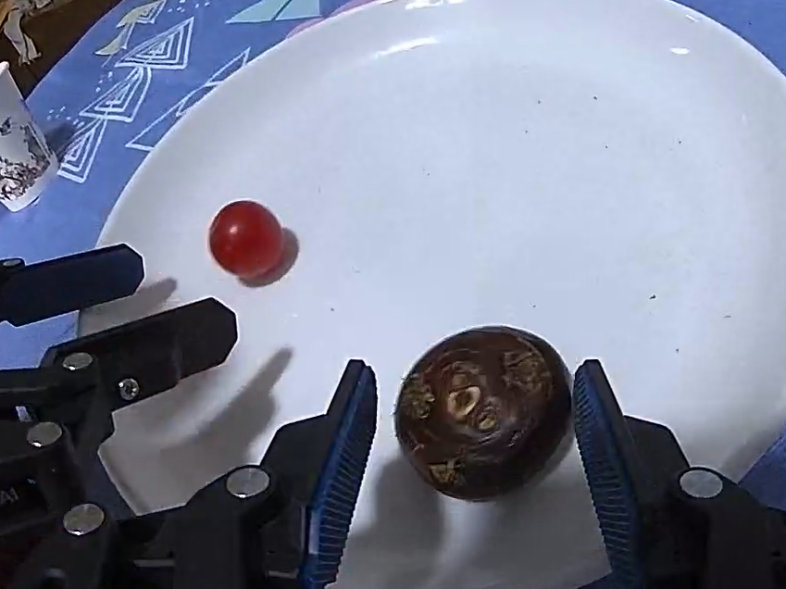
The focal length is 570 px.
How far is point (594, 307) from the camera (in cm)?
16.3
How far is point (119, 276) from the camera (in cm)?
17.2
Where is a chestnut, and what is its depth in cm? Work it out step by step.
Pixel: (486, 416)
Edges: (403, 453), (567, 371)
Apparent size = √((567 − 403)² + (453 − 371)²) = 183 px
Actual size ≈ 4.3 cm
Distance from the camera = focal length × actual size ÷ apparent size = 570 × 4.3 ÷ 183 = 13.4 cm
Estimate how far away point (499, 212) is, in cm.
19.7
